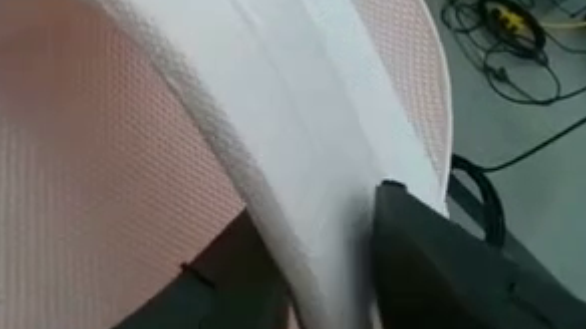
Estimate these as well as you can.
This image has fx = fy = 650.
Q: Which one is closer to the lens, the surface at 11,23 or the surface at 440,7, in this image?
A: The surface at 11,23.
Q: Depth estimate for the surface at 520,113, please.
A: 2.04 meters.
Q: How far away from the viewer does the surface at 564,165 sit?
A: 2.02 meters.
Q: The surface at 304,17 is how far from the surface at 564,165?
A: 2.08 meters.
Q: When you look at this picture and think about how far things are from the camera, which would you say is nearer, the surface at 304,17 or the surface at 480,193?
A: The surface at 304,17.
